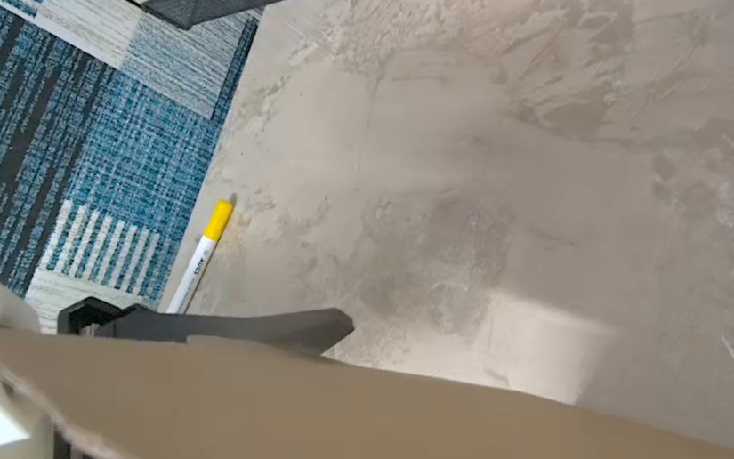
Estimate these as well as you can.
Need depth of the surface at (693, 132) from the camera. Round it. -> Close to 29 cm.
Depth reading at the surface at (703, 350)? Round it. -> It's 25 cm away.
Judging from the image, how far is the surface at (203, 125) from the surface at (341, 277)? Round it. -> The distance is about 38 cm.
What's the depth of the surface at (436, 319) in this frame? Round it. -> Depth: 38 cm.
